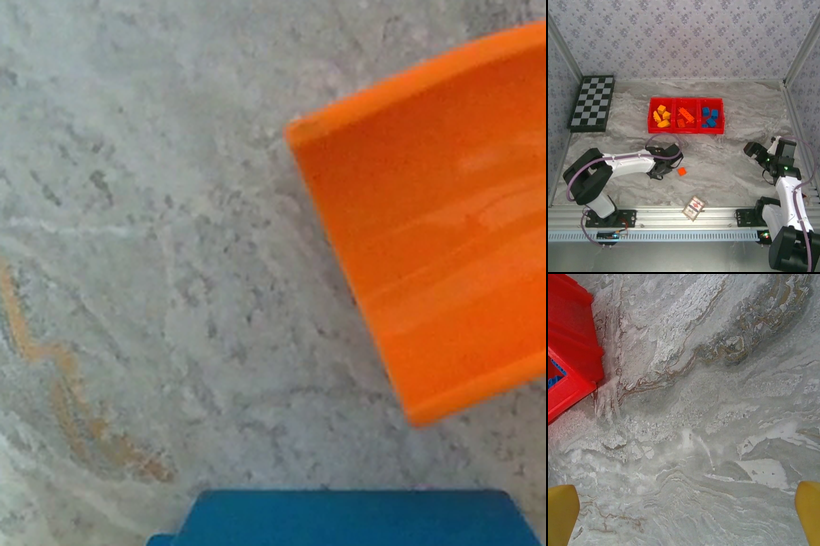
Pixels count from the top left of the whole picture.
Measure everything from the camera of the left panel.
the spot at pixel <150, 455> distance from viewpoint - 3.6 inches
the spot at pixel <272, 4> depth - 3.5 inches
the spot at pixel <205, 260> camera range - 3.5 inches
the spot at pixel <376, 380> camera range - 3.5 inches
